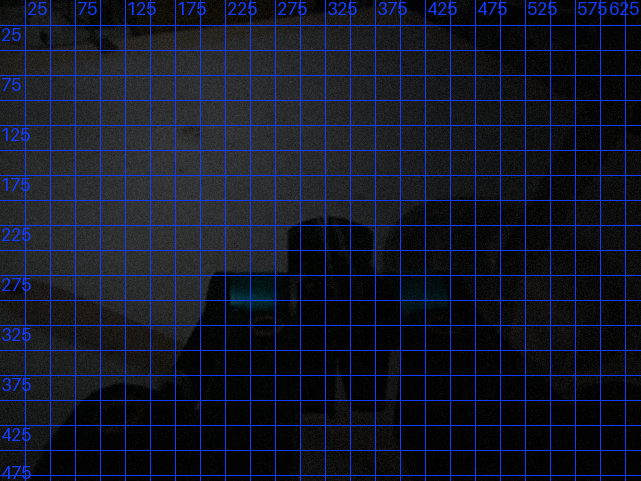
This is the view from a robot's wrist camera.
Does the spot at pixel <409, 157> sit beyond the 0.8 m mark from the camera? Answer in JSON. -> {"estimate": false}
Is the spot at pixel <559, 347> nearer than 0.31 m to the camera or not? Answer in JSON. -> {"estimate": true}
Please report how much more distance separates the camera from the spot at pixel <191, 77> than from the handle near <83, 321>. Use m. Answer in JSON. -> {"estimate_m": 0.222}
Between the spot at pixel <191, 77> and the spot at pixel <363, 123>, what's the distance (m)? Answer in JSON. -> {"estimate_m": 0.184}
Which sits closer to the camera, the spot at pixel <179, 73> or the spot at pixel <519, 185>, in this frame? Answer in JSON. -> {"estimate": "spot at pixel <519, 185>"}
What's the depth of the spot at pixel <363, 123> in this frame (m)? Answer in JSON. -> {"estimate_m": 0.393}
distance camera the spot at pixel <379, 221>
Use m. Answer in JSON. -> {"estimate_m": 0.302}
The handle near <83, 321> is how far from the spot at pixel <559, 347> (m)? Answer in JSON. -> {"estimate_m": 0.245}
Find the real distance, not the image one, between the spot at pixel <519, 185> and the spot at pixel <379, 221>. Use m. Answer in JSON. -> {"estimate_m": 0.123}
